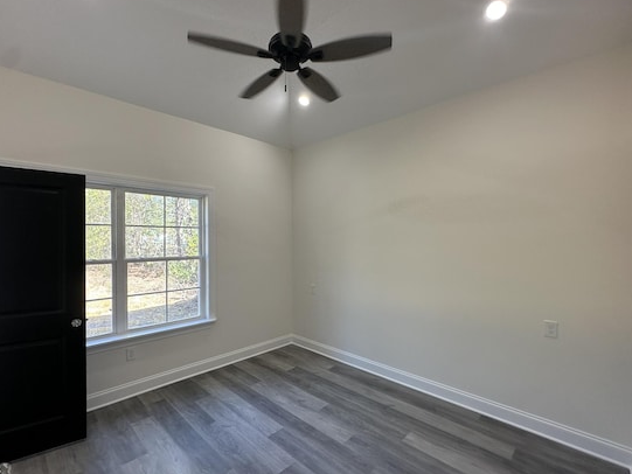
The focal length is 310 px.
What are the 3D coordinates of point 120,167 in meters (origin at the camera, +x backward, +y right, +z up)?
(-2.84, -1.88, 0.66)

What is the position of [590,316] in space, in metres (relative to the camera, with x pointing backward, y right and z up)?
(-2.35, 1.95, -0.58)

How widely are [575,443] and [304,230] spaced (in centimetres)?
328

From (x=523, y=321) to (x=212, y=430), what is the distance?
267 cm

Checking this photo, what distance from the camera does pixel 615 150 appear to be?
2294 millimetres

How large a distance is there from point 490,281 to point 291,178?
9.32ft

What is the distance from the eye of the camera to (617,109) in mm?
2295

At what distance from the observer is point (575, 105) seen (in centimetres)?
244

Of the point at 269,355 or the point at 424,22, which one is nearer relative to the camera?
the point at 424,22

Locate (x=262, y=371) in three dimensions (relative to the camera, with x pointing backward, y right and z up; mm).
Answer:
(-3472, -633, -1555)

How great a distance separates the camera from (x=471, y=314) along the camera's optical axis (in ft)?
9.46

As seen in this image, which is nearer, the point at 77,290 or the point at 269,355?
the point at 77,290

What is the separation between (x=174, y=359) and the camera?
320cm

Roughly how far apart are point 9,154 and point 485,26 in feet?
12.0

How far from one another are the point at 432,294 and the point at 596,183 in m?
1.48

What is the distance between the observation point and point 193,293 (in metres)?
3.50

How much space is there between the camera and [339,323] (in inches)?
154

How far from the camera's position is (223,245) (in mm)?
3681

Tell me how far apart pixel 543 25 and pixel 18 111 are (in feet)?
12.8

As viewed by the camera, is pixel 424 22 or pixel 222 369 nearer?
pixel 424 22

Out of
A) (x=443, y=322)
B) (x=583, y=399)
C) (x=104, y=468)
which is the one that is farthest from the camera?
(x=443, y=322)

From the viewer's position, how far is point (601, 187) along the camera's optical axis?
7.66 feet

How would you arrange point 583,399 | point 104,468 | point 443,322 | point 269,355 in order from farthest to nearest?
point 269,355 > point 443,322 > point 583,399 > point 104,468
